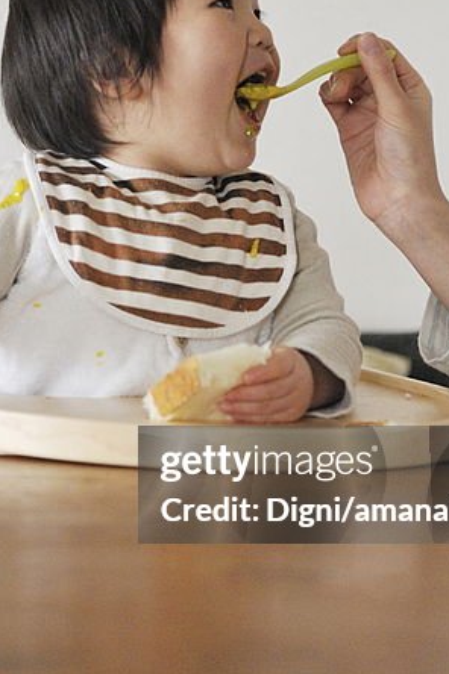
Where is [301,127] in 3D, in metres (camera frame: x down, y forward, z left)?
(-0.32, 2.11, -0.12)

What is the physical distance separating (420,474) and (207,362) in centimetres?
37

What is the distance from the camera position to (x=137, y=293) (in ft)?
3.51

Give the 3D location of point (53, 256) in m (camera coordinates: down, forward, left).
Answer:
(-0.06, 1.07, 0.13)

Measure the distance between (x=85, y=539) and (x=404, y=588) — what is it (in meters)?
0.06

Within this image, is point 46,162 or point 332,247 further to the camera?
point 332,247

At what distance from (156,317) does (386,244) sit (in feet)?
3.59

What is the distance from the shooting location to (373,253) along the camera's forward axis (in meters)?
2.11

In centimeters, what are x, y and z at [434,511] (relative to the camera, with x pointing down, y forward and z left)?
(4, 30, -5)

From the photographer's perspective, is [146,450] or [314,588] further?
[146,450]

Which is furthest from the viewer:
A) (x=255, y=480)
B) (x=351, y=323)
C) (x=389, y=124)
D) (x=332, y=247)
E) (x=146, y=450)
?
(x=332, y=247)

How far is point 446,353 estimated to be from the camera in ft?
2.65

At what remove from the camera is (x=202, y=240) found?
3.73 ft

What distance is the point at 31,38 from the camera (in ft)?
4.24

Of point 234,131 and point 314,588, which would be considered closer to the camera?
point 314,588

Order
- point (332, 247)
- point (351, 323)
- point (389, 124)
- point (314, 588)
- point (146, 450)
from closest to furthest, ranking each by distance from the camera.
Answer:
1. point (314, 588)
2. point (146, 450)
3. point (389, 124)
4. point (351, 323)
5. point (332, 247)

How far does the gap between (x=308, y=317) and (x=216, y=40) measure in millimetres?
283

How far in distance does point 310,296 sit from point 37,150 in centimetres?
31

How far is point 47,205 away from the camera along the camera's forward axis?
110cm

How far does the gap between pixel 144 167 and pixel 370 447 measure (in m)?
0.76

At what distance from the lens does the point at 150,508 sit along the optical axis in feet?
0.85

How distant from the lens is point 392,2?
210 centimetres

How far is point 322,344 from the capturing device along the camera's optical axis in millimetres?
1028
